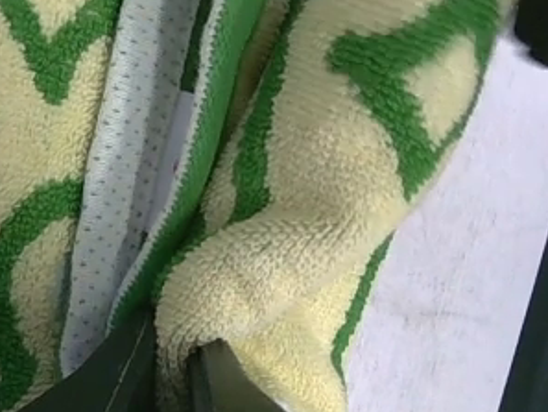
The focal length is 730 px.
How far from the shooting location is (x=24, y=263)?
13.1 cm

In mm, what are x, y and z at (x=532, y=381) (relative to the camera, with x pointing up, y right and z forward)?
(-86, 125, 364)

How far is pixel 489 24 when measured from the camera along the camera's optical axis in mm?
124

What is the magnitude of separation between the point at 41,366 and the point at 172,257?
0.033 m

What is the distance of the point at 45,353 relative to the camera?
0.137 m

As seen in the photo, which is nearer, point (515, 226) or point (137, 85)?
point (137, 85)

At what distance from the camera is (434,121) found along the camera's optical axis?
0.127 m

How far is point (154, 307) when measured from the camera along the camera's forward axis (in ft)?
0.448

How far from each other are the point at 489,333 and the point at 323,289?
0.625ft

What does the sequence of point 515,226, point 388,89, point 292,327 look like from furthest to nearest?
point 515,226 > point 292,327 > point 388,89

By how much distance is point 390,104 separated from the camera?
125mm

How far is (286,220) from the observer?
0.434 ft

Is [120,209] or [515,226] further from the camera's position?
[515,226]

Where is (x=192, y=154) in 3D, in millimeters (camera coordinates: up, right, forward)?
(10, -15, 135)

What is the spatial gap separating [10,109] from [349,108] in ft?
0.196

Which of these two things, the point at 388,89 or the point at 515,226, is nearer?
the point at 388,89

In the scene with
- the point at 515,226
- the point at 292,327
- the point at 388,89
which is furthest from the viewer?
the point at 515,226

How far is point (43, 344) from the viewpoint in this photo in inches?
5.35

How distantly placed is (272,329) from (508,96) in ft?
0.606

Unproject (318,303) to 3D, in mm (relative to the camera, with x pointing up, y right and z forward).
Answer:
(-20, 9, 149)

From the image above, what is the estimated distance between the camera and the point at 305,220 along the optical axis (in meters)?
0.132

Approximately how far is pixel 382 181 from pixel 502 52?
17.1 centimetres
